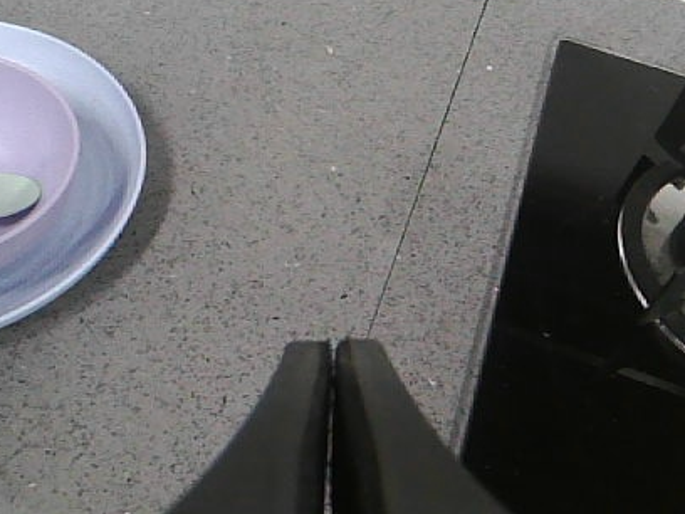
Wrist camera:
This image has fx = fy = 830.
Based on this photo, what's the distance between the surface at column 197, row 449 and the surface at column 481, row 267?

Going straight from the surface at column 197, row 449 to the surface at column 481, row 267 covers 182 mm.

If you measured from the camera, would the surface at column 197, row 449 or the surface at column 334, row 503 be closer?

Looking at the surface at column 197, row 449 and the surface at column 334, row 503, the camera sits closer to the surface at column 334, row 503.

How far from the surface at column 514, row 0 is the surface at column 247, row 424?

The distance separating the surface at column 247, row 424 and the surface at column 514, row 0 is roughly 584 mm.

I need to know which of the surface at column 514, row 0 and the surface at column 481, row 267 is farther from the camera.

Looking at the surface at column 514, row 0 and the surface at column 481, row 267, the one further back is the surface at column 514, row 0.

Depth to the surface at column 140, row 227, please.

The z-distance from the camera to the surface at column 140, row 227 is 449 mm.

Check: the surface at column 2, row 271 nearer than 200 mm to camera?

No

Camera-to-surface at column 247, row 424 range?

Measured from the camera, the surface at column 247, row 424 is 94 mm away.

